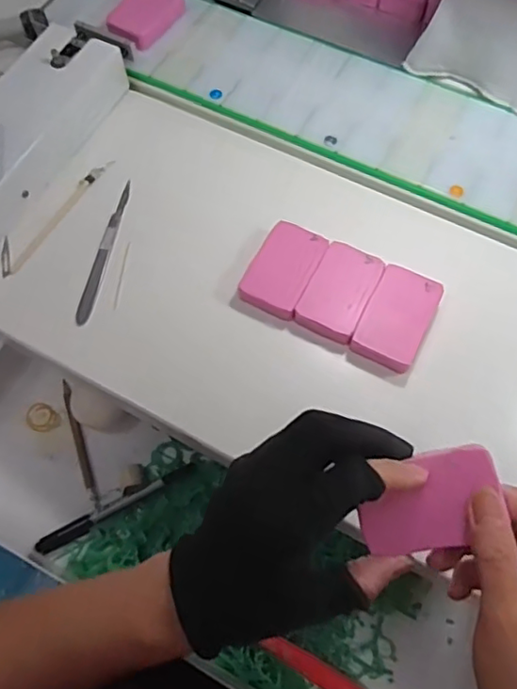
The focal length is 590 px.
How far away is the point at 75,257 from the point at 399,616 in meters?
0.376

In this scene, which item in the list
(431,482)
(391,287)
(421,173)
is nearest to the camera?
(431,482)

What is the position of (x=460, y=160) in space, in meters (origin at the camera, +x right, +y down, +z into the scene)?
(0.170, -0.156, 0.488)

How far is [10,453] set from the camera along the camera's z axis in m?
0.510

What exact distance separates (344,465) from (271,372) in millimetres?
174

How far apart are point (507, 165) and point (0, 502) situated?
0.506m

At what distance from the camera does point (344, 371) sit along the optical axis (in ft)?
1.437

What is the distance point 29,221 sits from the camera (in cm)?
47.8

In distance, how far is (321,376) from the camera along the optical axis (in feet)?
1.447

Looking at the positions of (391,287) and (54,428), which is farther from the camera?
(54,428)

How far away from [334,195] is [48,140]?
0.239 meters

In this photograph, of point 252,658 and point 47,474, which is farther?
point 47,474

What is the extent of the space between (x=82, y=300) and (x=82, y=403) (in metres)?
0.114

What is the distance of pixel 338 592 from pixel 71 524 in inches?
10.82

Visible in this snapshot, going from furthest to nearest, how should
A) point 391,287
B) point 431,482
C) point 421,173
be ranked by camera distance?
point 421,173, point 391,287, point 431,482

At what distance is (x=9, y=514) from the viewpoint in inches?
19.45

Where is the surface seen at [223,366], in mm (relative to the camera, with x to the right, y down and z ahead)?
(-27, 16, 448)

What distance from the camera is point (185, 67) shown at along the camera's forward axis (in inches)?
21.06

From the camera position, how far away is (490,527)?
27.7 cm

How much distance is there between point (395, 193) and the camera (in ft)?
1.597

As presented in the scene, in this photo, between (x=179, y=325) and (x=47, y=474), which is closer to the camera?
(x=179, y=325)

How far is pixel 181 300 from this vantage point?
0.456 m

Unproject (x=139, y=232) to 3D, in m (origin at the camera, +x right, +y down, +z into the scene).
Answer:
(-0.097, -0.092, 0.476)
